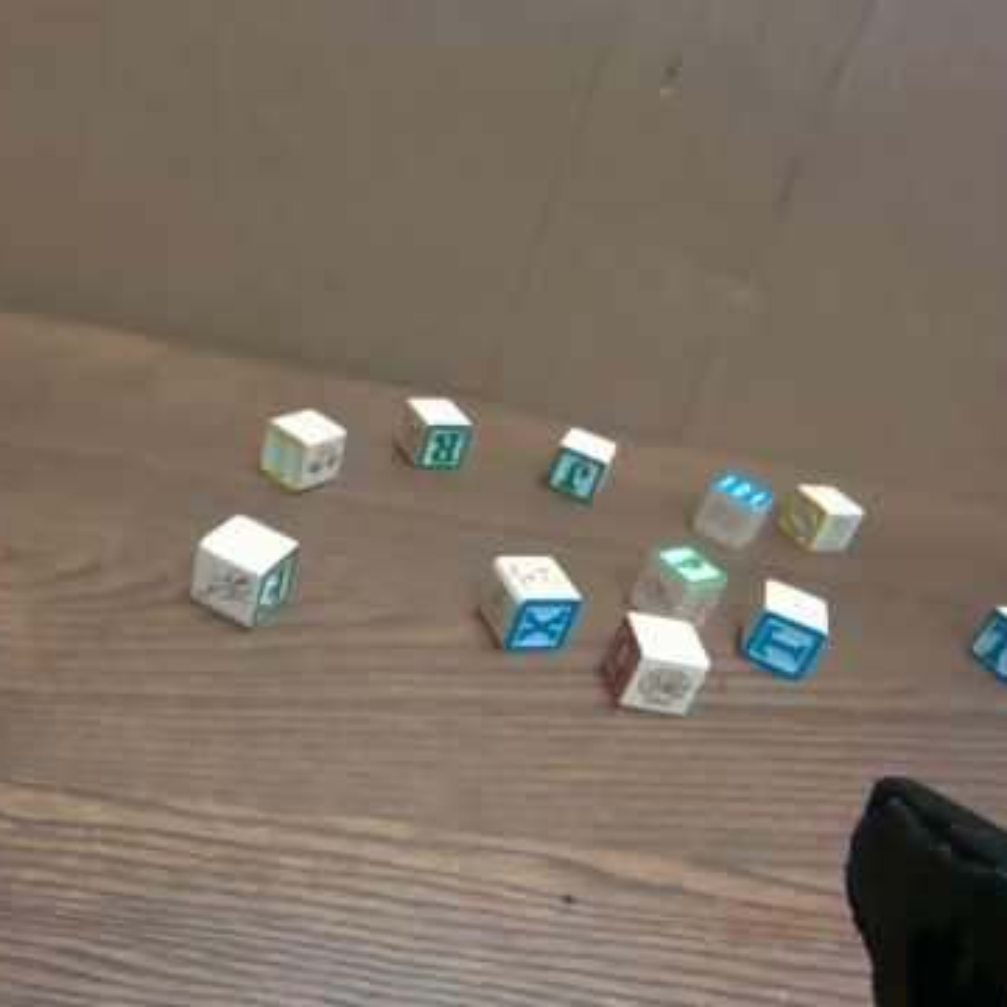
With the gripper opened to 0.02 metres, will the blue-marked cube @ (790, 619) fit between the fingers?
no
